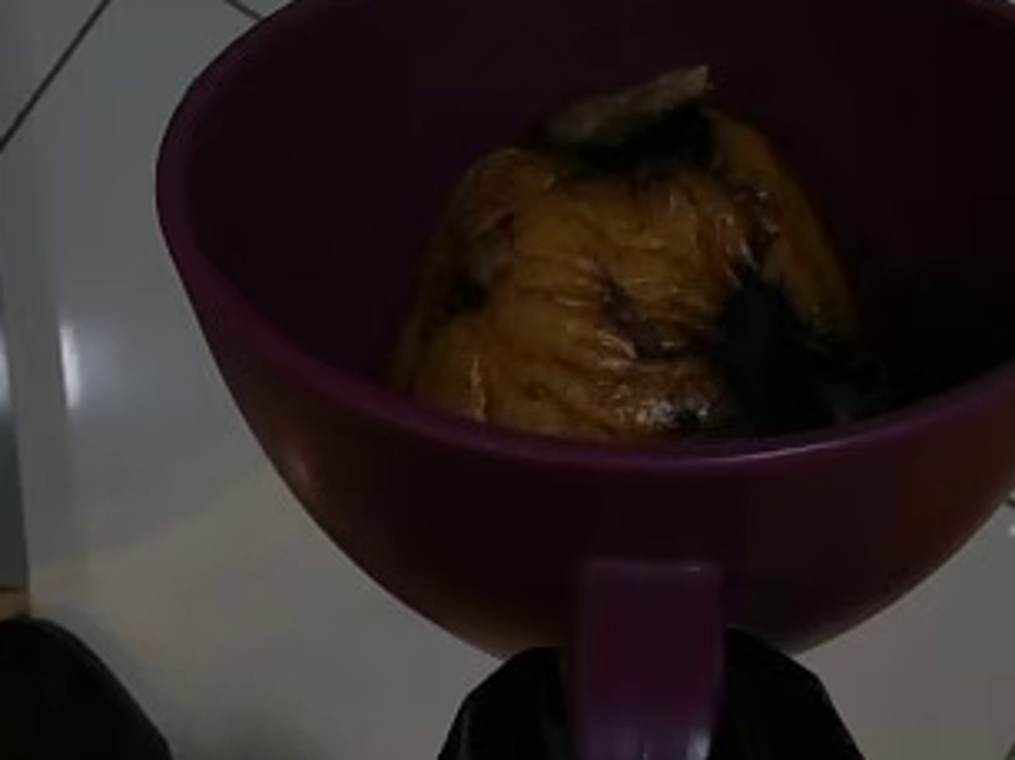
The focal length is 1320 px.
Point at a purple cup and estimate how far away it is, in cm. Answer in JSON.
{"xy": [960, 77], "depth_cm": 14.6}
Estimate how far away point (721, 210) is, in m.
0.149
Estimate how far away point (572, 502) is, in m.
0.093
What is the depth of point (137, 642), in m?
0.622
